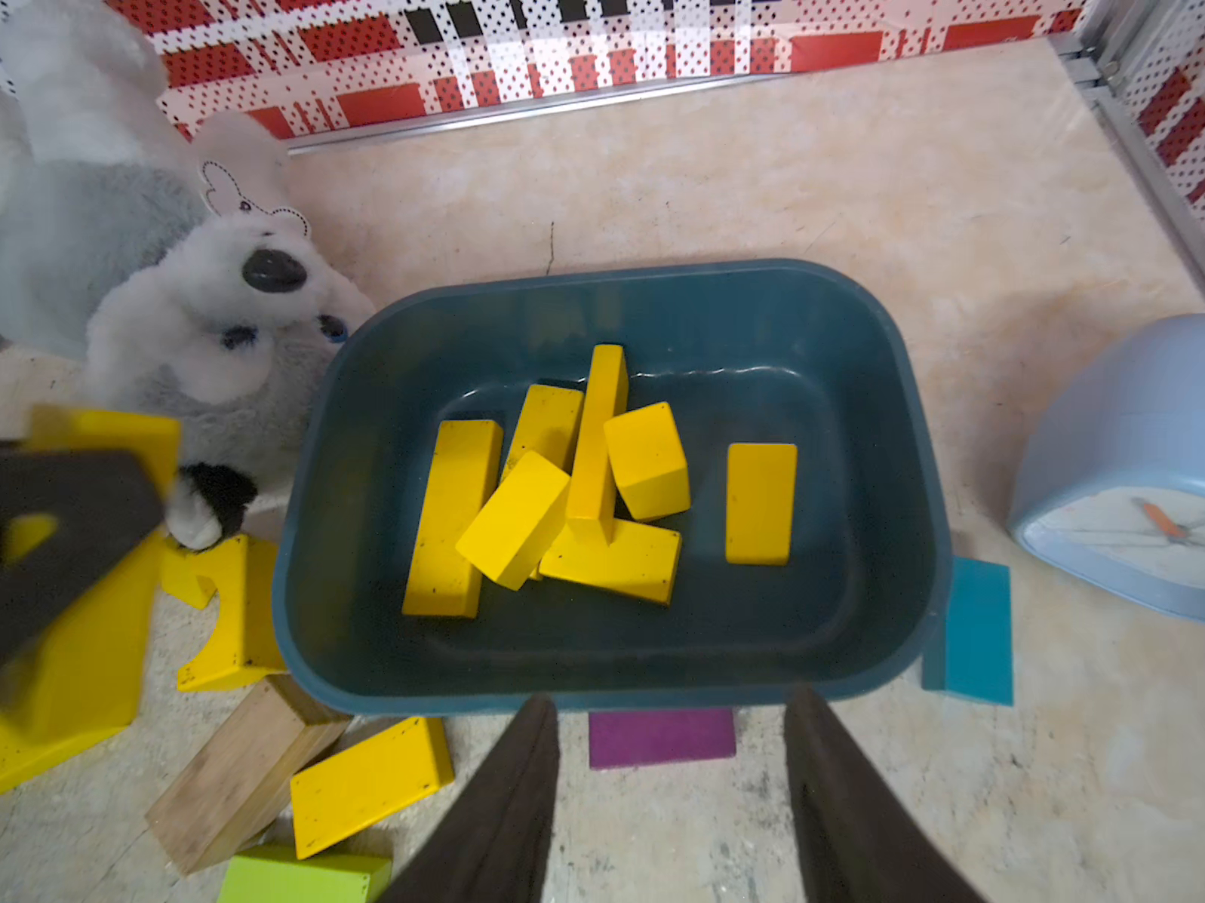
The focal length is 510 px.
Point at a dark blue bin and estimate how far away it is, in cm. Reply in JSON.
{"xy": [769, 350], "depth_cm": 26.2}
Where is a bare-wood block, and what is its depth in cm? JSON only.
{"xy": [225, 797], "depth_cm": 19.5}
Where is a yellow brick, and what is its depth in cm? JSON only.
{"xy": [759, 463], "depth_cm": 21.8}
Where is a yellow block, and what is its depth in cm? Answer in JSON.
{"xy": [391, 771], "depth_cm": 20.7}
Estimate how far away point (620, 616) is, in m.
0.233
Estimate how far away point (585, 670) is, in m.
0.219
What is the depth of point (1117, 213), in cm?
30.1
